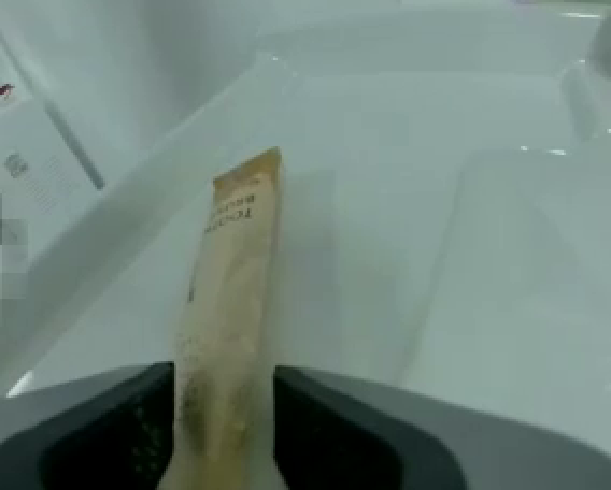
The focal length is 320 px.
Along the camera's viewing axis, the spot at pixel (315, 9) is 10.8 in out.
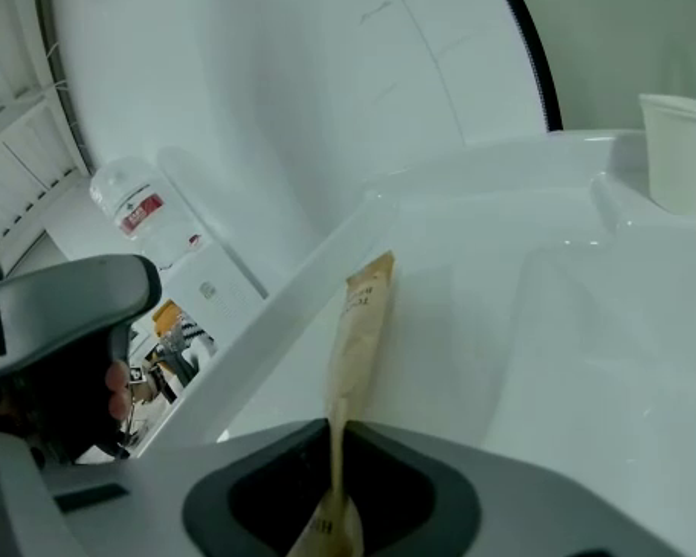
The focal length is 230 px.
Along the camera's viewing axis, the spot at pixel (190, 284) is 30.2 in out.
